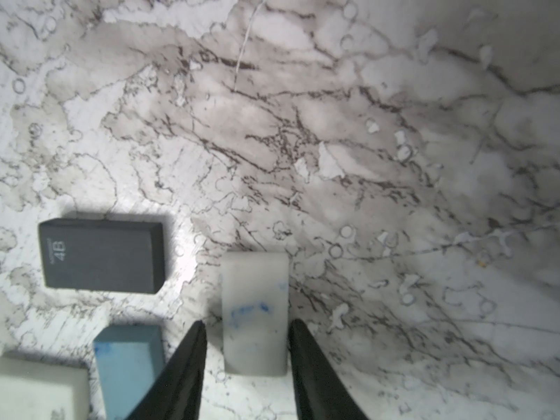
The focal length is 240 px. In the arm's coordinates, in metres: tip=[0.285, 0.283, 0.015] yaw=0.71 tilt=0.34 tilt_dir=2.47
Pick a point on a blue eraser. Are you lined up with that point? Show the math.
Blue eraser: at (128, 359)
Going straight down, the gripper lands at: (250, 337)
Offset right in the picture: about -0.050 m
Offset up in the picture: about -0.009 m
Picture right, in the arm's axes = (cos(yaw), sin(yaw)) = (cos(0.71), sin(0.71)) = (0.758, 0.652)
Picture up, in the arm's axes = (-sin(yaw), cos(yaw)) = (-0.652, 0.758)
Move = offset right * picture right + offset up * picture up = -0.050 * (0.758, 0.652) + (-0.009) * (-0.652, 0.758) = (-0.032, -0.039) m
New position = tip + move = (0.285, 0.283) + (-0.032, -0.039) = (0.253, 0.244) m
Length of the move = sqrt((-0.032)^2 + (-0.039)^2) = 0.050 m
Lined up (within 0.02 m)? 0.050 >= 0.02, so no
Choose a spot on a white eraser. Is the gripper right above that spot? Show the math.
White eraser: at (254, 284)
Going straight down, the gripper lands at: (250, 337)
Offset right in the picture: about 0.002 m
Offset up in the picture: about 0.025 m
Picture right, in the arm's axes = (cos(yaw), sin(yaw)) = (cos(0.71), sin(0.71)) = (0.758, 0.652)
Picture up, in the arm's axes = (-sin(yaw), cos(yaw)) = (-0.652, 0.758)
Move = offset right * picture right + offset up * picture up = 0.002 * (0.758, 0.652) + 0.025 * (-0.652, 0.758) = (-0.015, 0.020) m
New position = tip + move = (0.285, 0.283) + (-0.015, 0.020) = (0.270, 0.303) m
Length of the move = sqrt((-0.015)^2 + 0.020^2) = 0.025 m
Lined up (within 0.02 m)? 0.025 >= 0.02, so no
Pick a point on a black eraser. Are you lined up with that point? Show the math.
Black eraser: at (101, 256)
Going straight down, the gripper lands at: (250, 337)
Offset right in the picture: about -0.057 m
Offset up in the picture: about 0.032 m
Picture right, in the arm's axes = (cos(yaw), sin(yaw)) = (cos(0.71), sin(0.71)) = (0.758, 0.652)
Picture up, in the arm's axes = (-sin(yaw), cos(yaw)) = (-0.652, 0.758)
Move = offset right * picture right + offset up * picture up = -0.057 * (0.758, 0.652) + 0.032 * (-0.652, 0.758) = (-0.064, -0.013) m
New position = tip + move = (0.285, 0.283) + (-0.064, -0.013) = (0.221, 0.270) m
Length of the move = sqrt((-0.064)^2 + (-0.013)^2) = 0.065 m
Lined up (within 0.02 m)? 0.065 >= 0.02, so no
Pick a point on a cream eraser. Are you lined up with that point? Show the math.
Cream eraser: at (30, 389)
Going straight down, the gripper lands at: (250, 337)
Offset right in the picture: about -0.096 m
Offset up in the picture: about -0.027 m
Picture right, in the arm's axes = (cos(yaw), sin(yaw)) = (cos(0.71), sin(0.71)) = (0.758, 0.652)
Picture up, in the arm's axes = (-sin(yaw), cos(yaw)) = (-0.652, 0.758)
Move = offset right * picture right + offset up * picture up = -0.096 * (0.758, 0.652) + (-0.027) * (-0.652, 0.758) = (-0.055, -0.083) m
New position = tip + move = (0.285, 0.283) + (-0.055, -0.083) = (0.230, 0.200) m
Length of the move = sqrt((-0.055)^2 + (-0.083)^2) = 0.100 m
Lined up (within 0.02 m)? 0.100 >= 0.02, so no
